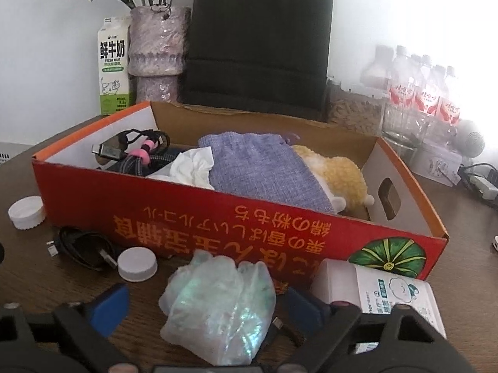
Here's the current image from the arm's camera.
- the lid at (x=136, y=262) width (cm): 2.9
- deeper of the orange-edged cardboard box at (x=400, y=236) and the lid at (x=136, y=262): lid
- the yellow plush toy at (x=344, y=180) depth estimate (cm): 25.9
